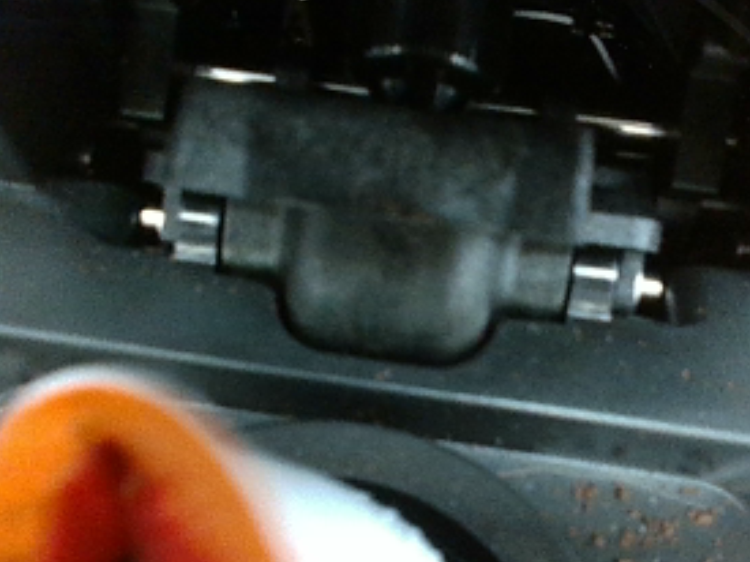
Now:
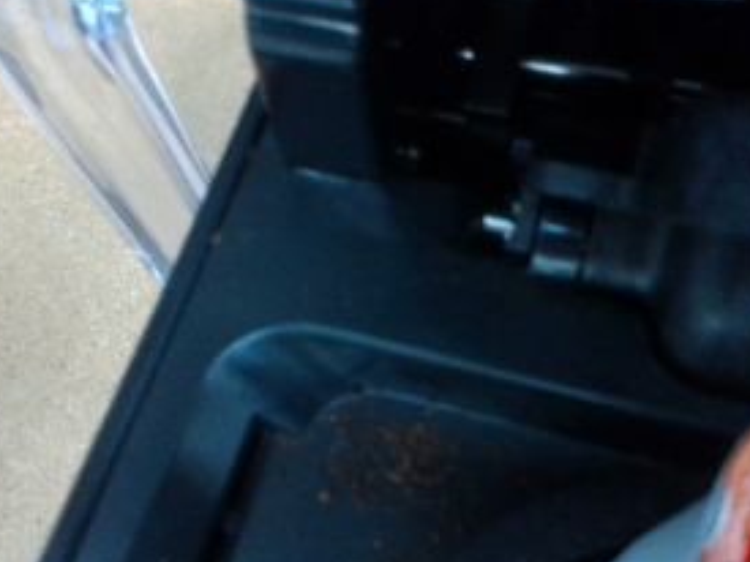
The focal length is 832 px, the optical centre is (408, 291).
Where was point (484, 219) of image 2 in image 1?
[142, 214]
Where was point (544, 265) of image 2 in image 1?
[185, 251]
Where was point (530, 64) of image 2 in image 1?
[192, 72]
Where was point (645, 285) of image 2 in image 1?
[272, 262]
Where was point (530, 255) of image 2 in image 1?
[173, 242]
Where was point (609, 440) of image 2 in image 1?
[254, 404]
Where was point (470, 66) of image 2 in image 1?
[125, 73]
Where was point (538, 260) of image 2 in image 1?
[180, 247]
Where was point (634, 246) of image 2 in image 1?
[259, 228]
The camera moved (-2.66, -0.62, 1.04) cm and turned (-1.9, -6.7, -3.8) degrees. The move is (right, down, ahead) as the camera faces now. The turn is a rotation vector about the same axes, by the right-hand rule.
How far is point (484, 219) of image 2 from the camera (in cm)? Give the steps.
Same point in image 1: (142, 214)
Lens distortion: small
Without the rotation = (142, 214) rotated by (1.9, 6.7, 3.8) degrees = (251, 175)
Parallax in x = 251 - 484 = -233 px
Pixels from centre = 251 - 408 = -157 px
Depth = (focal length * move right - pixels from centre * move ahead) / parallax = (832 * (-2.66) - (-157) * 1.04) / (-233) = (-2213.12 - (-163.28)) / (-233) = -2049.84 / (-233) = 8.8 cm
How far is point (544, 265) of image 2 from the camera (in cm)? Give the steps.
Same point in image 1: (185, 251)
Lens distortion: small
Without the rotation = (185, 251) rotated by (1.9, 6.7, 3.8) degrees = (290, 213)
Parallax in x = 290 - 544 = -254 px
Pixels from centre = 290 - 408 = -118 px
Depth = (focal length * move right - pixels from centre * move ahead) / parallax = (832 * (-2.66) - (-118) * 1.04) / (-254) = (-2213.12 - (-122.72)) / (-254) = -2090.4 / (-254) = 8.2 cm
